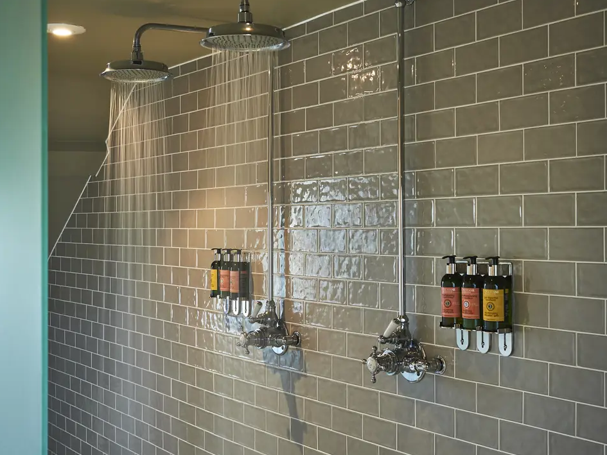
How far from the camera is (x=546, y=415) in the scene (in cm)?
174

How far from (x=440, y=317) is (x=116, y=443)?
2.15 m

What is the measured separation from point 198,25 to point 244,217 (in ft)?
2.59

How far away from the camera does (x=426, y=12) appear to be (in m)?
2.07

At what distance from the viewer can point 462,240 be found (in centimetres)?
195

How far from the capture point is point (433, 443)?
205 cm

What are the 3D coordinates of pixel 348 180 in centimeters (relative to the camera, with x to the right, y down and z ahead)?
(16, -16, 234)

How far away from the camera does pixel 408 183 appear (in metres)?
2.13

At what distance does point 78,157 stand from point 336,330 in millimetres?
1559

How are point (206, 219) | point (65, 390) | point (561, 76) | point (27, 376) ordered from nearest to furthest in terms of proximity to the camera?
point (27, 376) → point (561, 76) → point (206, 219) → point (65, 390)

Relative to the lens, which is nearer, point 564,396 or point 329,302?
point 564,396

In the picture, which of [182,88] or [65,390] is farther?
[65,390]

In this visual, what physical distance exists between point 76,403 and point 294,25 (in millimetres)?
2388

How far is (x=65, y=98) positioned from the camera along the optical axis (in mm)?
3039

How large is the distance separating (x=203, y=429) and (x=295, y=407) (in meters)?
0.64

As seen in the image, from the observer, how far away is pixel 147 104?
3118 mm

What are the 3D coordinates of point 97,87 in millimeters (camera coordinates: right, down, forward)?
(-921, -627, 3025)

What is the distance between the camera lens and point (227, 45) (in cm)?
204

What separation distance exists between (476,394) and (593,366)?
1.24 feet

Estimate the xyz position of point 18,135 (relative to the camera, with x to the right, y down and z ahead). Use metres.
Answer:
(-0.43, -0.14, 1.01)

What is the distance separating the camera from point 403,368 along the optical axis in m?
2.06

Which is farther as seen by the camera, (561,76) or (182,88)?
(182,88)

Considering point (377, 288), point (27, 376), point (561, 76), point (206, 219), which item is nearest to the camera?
point (27, 376)
